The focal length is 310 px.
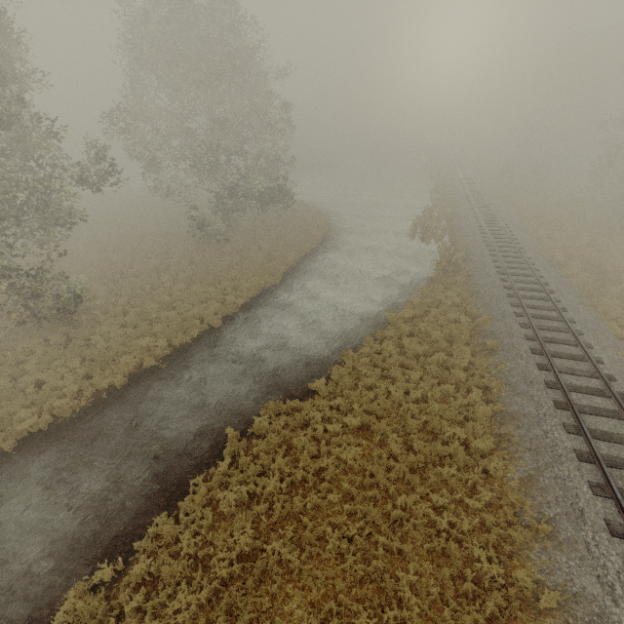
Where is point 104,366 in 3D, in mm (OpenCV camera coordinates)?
(-9484, 2477, 14281)

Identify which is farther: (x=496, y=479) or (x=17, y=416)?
(x=17, y=416)

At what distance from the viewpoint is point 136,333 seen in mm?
15727

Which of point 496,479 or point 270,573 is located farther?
point 496,479

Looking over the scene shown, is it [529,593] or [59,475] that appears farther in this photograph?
[59,475]

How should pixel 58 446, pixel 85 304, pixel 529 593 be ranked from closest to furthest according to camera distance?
pixel 529 593, pixel 58 446, pixel 85 304

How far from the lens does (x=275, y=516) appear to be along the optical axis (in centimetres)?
836

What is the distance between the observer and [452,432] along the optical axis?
403 inches

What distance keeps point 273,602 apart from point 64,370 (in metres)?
12.7

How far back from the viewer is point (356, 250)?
85.5ft

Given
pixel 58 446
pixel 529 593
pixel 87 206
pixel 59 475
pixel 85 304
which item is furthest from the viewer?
pixel 87 206

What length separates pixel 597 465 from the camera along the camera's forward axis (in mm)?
8852

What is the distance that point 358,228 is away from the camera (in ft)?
101

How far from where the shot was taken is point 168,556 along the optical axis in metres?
7.73

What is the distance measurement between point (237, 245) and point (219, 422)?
59.4 feet

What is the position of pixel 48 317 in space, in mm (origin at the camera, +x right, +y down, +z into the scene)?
(-13882, 282, 16422)

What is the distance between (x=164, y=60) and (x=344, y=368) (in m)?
24.6

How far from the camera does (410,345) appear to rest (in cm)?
1422

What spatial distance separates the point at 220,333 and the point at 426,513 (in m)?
12.0

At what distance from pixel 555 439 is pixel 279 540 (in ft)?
29.0

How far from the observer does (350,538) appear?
8227 mm
